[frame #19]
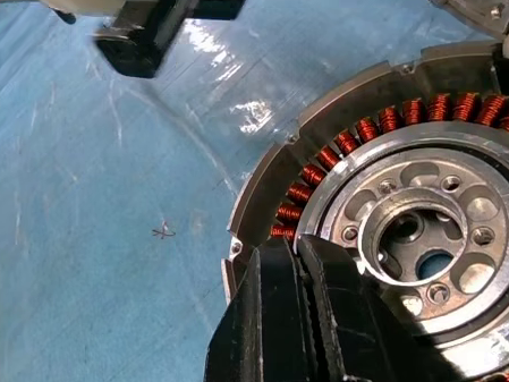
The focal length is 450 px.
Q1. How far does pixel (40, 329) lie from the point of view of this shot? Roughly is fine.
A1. Approx. 19cm

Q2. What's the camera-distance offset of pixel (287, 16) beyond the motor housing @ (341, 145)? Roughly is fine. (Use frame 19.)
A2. Approx. 8cm

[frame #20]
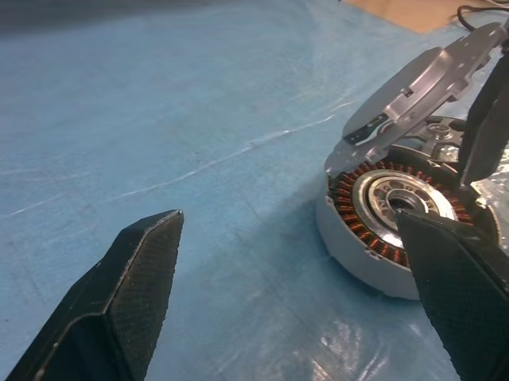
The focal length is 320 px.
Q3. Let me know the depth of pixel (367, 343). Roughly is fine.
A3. Approx. 14cm

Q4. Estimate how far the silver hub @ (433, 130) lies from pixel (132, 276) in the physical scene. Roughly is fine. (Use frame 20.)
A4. Approx. 22cm

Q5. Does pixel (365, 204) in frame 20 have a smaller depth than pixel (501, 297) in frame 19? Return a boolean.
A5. False

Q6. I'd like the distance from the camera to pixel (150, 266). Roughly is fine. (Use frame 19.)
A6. Approx. 17cm

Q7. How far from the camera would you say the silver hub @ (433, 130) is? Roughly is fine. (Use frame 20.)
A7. Approx. 22cm

